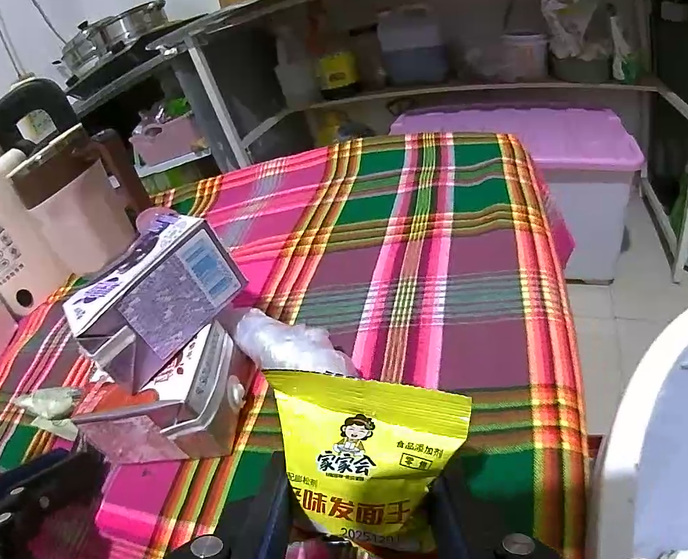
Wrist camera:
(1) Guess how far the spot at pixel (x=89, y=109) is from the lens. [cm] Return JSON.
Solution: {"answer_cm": 95.0}
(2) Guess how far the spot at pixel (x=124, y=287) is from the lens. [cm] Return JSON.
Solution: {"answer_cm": 14.9}
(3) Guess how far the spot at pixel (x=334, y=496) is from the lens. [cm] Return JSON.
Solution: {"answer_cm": 9.2}
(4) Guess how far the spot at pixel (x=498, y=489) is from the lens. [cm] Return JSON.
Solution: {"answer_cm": 11.7}
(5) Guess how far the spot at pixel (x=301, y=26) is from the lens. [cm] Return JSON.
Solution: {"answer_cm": 98.9}
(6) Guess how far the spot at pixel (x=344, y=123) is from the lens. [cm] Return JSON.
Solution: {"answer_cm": 120.5}
